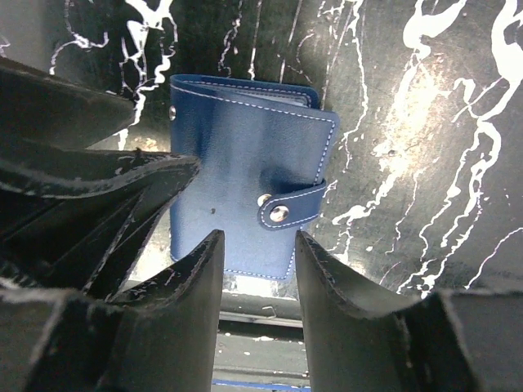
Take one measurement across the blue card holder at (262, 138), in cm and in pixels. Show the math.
Real size ≈ 10.7 cm
Opposite edges: (235, 273), (257, 81)
Size in pixels = √((257 - 235)² + (273 - 81)²) = 193 px
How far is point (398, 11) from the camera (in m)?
0.142
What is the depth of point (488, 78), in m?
0.156
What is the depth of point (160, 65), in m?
0.154
